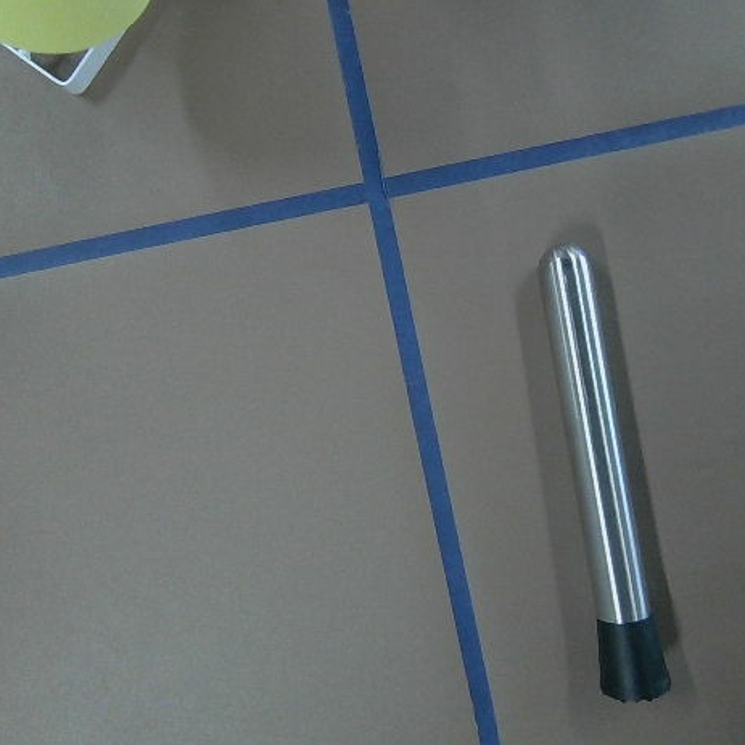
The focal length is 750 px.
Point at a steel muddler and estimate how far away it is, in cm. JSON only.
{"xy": [602, 470], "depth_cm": 34.2}
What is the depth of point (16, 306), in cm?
35.5
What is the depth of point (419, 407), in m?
0.357
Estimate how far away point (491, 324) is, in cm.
35.6
